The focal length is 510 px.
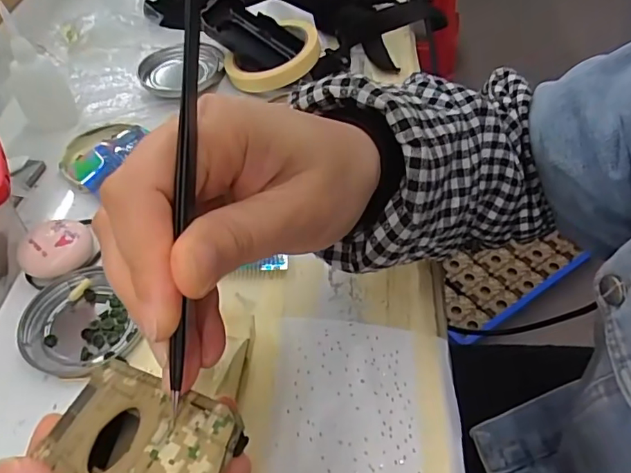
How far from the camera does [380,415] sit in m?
0.293

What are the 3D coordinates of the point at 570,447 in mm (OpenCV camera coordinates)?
(164, 136, 327)

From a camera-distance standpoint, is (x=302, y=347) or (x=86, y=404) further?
(x=302, y=347)

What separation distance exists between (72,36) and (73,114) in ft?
0.497

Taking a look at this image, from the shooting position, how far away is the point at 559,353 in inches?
21.53

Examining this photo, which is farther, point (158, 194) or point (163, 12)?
point (163, 12)

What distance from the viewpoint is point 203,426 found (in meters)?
0.156

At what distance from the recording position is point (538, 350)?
0.547m

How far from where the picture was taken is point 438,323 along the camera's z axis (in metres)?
0.334

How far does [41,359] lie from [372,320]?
0.210 meters

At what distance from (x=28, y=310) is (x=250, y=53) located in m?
0.320

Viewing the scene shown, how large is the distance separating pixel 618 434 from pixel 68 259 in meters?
0.350

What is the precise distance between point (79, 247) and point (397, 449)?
24.9 cm

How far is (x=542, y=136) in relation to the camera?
31.6cm

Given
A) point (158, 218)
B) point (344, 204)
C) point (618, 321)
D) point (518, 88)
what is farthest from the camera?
point (518, 88)

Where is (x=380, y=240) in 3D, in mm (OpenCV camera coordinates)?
(31, 2, 238)

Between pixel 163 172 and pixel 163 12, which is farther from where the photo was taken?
pixel 163 12

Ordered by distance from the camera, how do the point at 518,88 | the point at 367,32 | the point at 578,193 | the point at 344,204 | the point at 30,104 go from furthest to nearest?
1. the point at 367,32
2. the point at 30,104
3. the point at 518,88
4. the point at 578,193
5. the point at 344,204

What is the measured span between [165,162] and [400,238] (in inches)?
4.83

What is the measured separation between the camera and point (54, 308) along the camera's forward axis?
1.114 feet

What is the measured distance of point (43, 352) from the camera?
0.319 metres

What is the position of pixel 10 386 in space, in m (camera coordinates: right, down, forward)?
(-0.183, 0.090, 0.306)

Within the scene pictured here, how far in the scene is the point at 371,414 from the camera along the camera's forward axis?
0.293 meters
